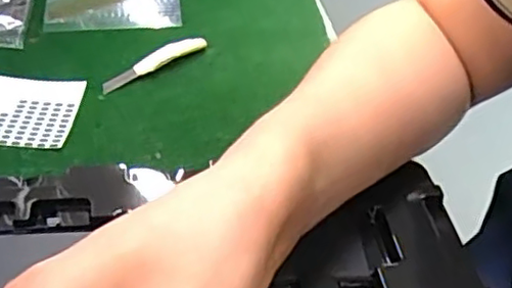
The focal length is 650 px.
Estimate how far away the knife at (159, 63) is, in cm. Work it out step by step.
Edge pixels: (102, 85), (204, 39)
Real size parallel to the image plane ≈ 8.2 cm
Size in the image = √((204 − 102)² + (85 − 39)²) = 112 px
Distance from the camera = focal length × real size / size in the image = 650 × 8.2 / 112 = 47.6 cm
